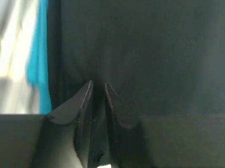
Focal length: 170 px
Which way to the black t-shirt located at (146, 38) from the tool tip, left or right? right
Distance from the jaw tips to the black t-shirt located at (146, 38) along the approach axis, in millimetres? approx. 69 millimetres
